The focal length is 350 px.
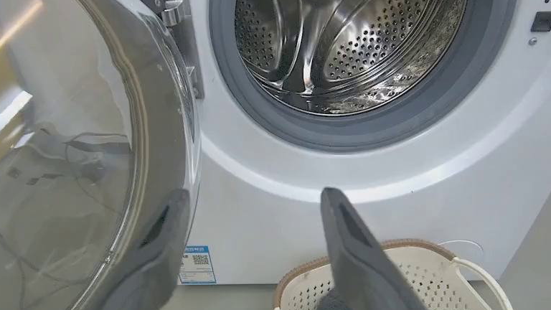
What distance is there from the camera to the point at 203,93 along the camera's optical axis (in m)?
0.448

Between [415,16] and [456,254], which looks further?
[415,16]

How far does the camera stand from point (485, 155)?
48.0cm

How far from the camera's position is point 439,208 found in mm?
534

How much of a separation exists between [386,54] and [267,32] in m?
0.260

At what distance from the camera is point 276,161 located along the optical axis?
509 mm

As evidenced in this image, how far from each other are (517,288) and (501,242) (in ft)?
0.521

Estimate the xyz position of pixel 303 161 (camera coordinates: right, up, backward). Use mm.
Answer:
(39, -10, -509)

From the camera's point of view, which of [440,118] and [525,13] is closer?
[525,13]

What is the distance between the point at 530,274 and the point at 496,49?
50.3 centimetres

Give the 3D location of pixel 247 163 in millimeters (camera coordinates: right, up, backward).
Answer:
(-41, -13, -511)

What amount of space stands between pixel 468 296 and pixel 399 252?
0.113 m

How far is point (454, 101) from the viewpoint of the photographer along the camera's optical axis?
0.459 meters

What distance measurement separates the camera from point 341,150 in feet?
1.641

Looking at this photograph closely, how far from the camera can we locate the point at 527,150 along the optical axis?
0.474 m

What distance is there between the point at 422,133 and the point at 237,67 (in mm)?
264

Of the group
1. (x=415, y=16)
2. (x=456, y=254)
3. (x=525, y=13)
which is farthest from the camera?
(x=415, y=16)

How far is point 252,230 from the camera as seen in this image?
22.28 inches

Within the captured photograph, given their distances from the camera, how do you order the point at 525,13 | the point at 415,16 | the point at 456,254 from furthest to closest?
the point at 415,16 → the point at 456,254 → the point at 525,13

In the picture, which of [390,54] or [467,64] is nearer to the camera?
[467,64]

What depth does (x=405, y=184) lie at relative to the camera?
0.520 m

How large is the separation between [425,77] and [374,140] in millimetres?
105

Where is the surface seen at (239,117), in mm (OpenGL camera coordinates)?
(-49, 49, -472)
